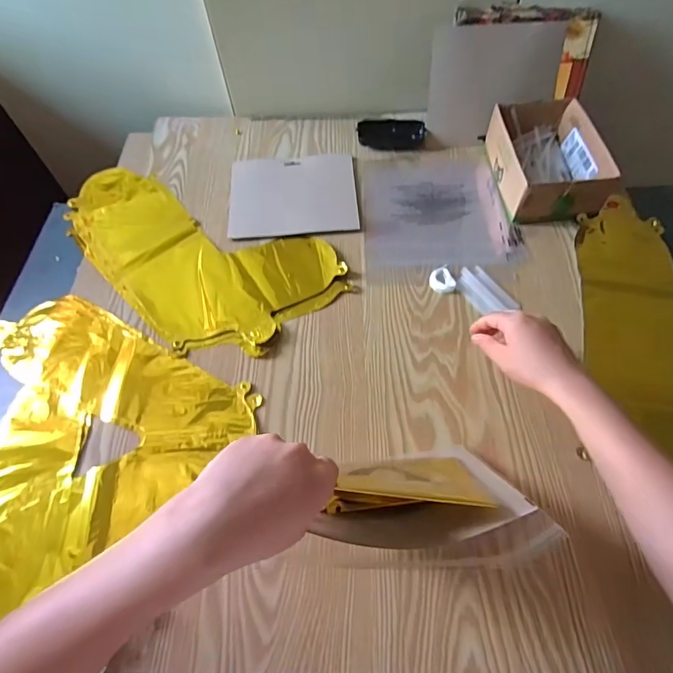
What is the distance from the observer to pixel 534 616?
390 mm

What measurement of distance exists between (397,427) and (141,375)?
313 millimetres

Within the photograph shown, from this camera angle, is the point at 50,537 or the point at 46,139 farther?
the point at 46,139

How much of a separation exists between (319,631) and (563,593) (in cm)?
22.5

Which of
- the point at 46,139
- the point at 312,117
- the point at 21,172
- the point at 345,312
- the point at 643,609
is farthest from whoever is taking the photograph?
the point at 21,172

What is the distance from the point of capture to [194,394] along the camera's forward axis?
20.13 inches

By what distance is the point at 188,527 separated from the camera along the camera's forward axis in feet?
0.758

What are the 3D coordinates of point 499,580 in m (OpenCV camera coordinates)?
(0.151, 0.226, 0.405)

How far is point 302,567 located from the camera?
417mm

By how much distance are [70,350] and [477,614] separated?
0.548 m

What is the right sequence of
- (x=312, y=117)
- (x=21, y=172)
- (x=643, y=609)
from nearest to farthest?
(x=643, y=609)
(x=312, y=117)
(x=21, y=172)

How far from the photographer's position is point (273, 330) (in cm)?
55.6

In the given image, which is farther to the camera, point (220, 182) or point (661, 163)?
point (661, 163)

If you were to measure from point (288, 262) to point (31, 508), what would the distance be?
40.9 centimetres

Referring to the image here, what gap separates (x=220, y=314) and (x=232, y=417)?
0.476ft

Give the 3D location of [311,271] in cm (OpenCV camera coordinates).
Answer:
(-3.4, -9.0, 60.0)

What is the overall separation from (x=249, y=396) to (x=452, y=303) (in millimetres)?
283

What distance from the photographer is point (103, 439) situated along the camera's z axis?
497 millimetres

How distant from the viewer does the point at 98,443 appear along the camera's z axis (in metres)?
0.495

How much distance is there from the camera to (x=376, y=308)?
22.53 inches

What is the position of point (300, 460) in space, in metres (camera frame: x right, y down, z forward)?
(-0.022, 0.076, 0.268)

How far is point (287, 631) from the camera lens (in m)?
0.392

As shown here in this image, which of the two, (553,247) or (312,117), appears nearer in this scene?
(553,247)
